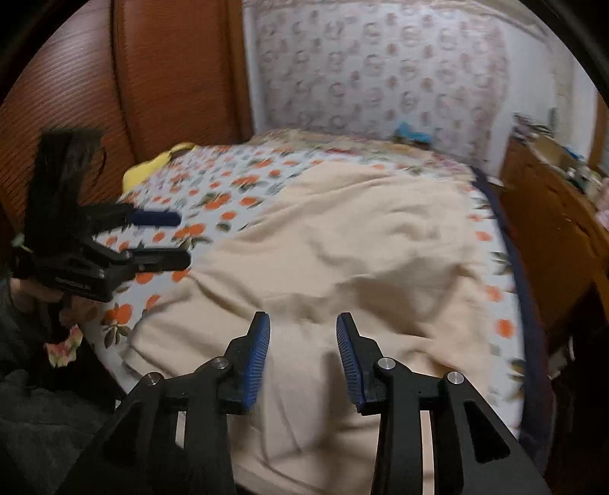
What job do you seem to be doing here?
Handling a beige cloth on a bed, perhaps spreading or folding it.

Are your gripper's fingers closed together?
No, they're open.

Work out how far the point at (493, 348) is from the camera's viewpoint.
134 mm

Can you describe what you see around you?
I'm in a bedroom, looking over a bed with a white sheet that has an orange and green print. A large beige cloth is spread loosely over the bed, and my two blue-padded gripper fingers are open in front of it. Another similar gripper is held out on the left, with wooden panels behind it and cluttered wooden furniture on the right.

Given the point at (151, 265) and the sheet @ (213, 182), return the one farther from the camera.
the sheet @ (213, 182)

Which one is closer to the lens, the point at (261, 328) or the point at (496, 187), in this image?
the point at (261, 328)

